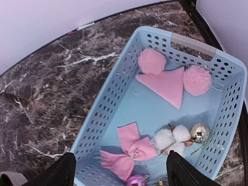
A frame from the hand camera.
At what distance from the camera does the pink bow near <130, 153> appear?
=> Roughly 228 mm.
How far is the basket near <116, 89> from me, looking through this camera?
=> Roughly 235 mm.
distance from camera to the silver ball near <200, 133>?
=> Roughly 188 mm.
delta depth the spot at pixel <49, 6> vs the pink triangle near <164, 83>?
=> Roughly 54 mm.
From where this photo was taken, how far away is the spot at pixel <209, 102>?
=> Roughly 222 mm.
What depth does the camera see the spot at pixel <67, 73> at?
=> Roughly 344 mm.
